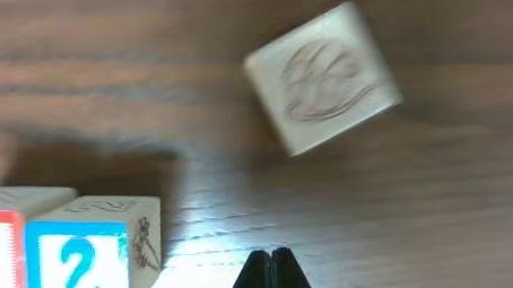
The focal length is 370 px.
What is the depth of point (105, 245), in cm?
10.1
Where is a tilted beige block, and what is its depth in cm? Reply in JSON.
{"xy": [322, 76], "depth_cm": 9.6}
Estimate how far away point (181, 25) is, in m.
0.126
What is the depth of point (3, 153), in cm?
13.2
